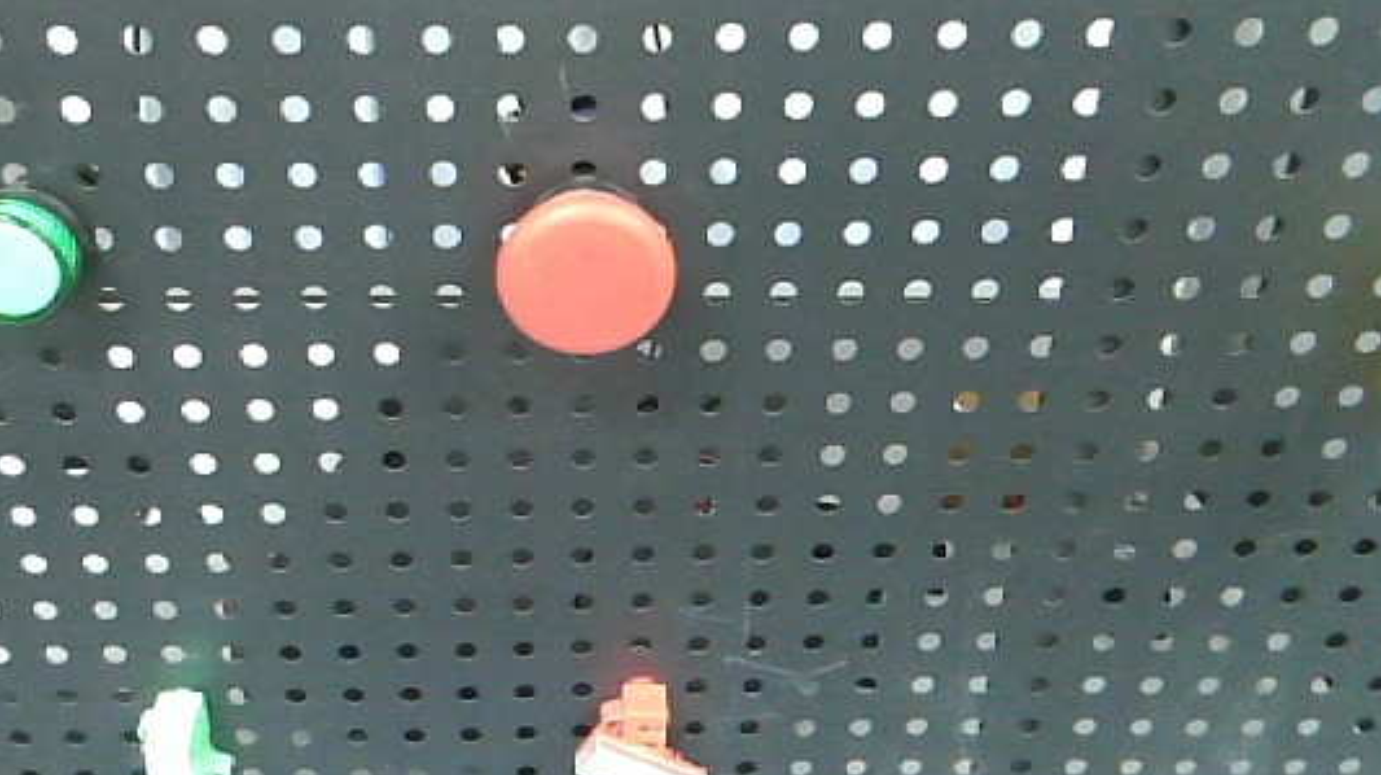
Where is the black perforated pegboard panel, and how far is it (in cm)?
(840, 301), 30.0 cm
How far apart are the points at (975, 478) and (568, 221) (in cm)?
13.6
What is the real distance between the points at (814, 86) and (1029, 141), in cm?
5.2
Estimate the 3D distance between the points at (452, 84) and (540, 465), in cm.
10.2
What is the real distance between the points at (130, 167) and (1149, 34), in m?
0.224
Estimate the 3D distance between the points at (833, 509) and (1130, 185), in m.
0.109
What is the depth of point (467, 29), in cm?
27.2
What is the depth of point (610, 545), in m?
0.332
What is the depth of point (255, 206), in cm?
28.8
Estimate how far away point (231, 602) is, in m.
0.339
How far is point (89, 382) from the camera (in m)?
0.308
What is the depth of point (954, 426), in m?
0.320
